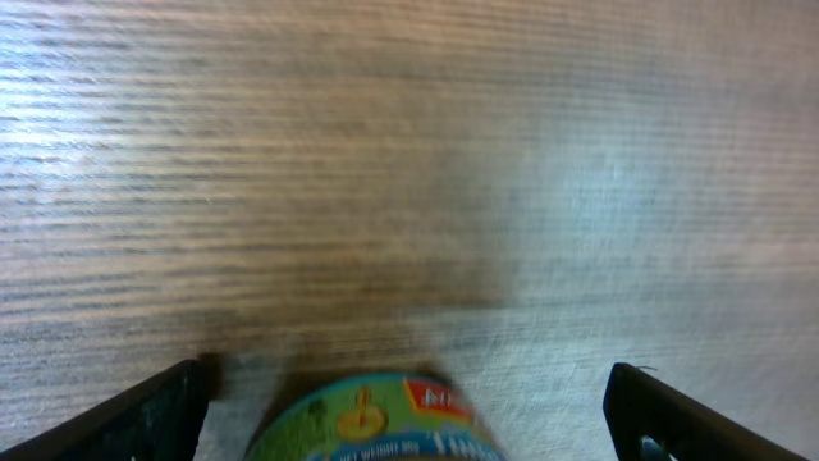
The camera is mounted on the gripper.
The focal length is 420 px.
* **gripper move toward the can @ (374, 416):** 0.3 inches left; 0.1 inches down; 0.3 inches back
